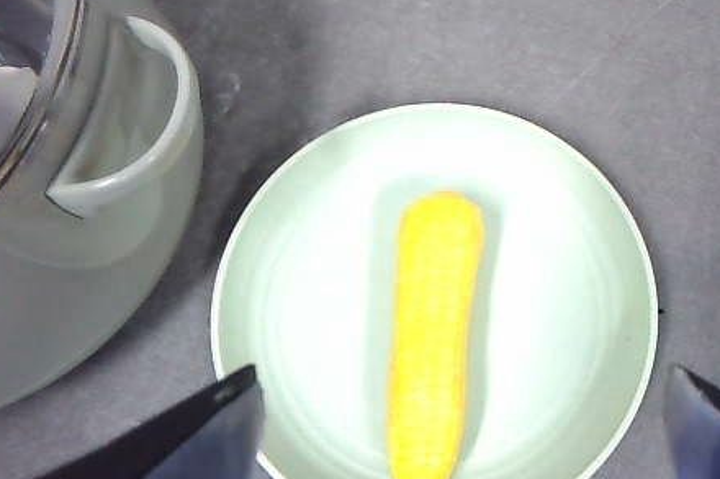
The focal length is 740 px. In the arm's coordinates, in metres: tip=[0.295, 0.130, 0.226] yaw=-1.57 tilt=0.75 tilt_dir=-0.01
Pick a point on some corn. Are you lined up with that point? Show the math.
Corn: pixel (432, 344)
Going straight down, the gripper lands at: (456, 475)
Error right in the image: about -0.011 m
Error up in the image: about 0.051 m
Image right, in the arm's axes = (cos(yaw), sin(yaw)) = (cos(-1.57), sin(-1.57)) = (0.001, -1.000)
Image up, in the arm's axes = (-sin(yaw), cos(yaw)) = (1.000, 0.001)
Move = error right * image right + error up * image up = -0.011 * (0.001, -1.000) + 0.051 * (1.000, 0.001) = (0.051, 0.011) m
Goal = tip + move = (0.295, 0.130) + (0.051, 0.011) = (0.346, 0.141) m
Length of the move = sqrt(0.051^2 + 0.011^2) = 0.052 m
Lined up (within 0.02 m)? 0.052 >= 0.02, so no
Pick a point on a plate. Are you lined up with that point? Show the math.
Plate: pixel (583, 259)
Going straight down, the gripper lands at: (456, 475)
Error right in the image: about 0.060 m
Error up in the image: about 0.100 m
Image right, in the arm's axes = (cos(yaw), sin(yaw)) = (cos(-1.57), sin(-1.57)) = (0.001, -1.000)
Image up, in the arm's axes = (-sin(yaw), cos(yaw)) = (1.000, 0.001)
Move = error right * image right + error up * image up = 0.060 * (0.001, -1.000) + 0.100 * (1.000, 0.001) = (0.100, -0.060) m
Goal = tip + move = (0.295, 0.130) + (0.100, -0.060) = (0.395, 0.070) m
Length of the move = sqrt(0.100^2 + (-0.060)^2) = 0.117 m
Lined up (within 0.02 m)? 0.117 >= 0.02, so no
